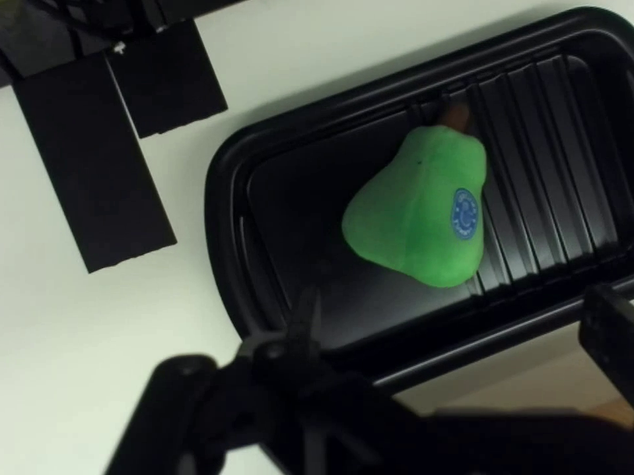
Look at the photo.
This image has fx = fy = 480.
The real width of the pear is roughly 7.5 cm.
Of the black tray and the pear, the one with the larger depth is the black tray.
